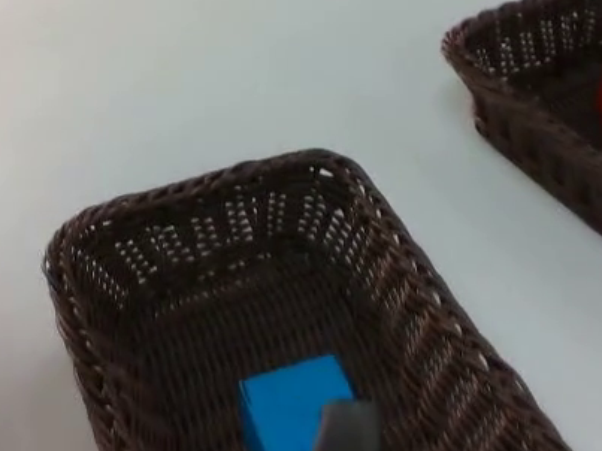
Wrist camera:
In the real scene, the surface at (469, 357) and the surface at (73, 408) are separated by 21.4 centimetres, point to point.
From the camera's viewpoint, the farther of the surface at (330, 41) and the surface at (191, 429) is the surface at (330, 41).
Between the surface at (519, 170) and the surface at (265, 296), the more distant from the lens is the surface at (519, 170).
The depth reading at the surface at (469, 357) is 45.0 centimetres.
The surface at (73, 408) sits 49.7 centimetres from the camera.
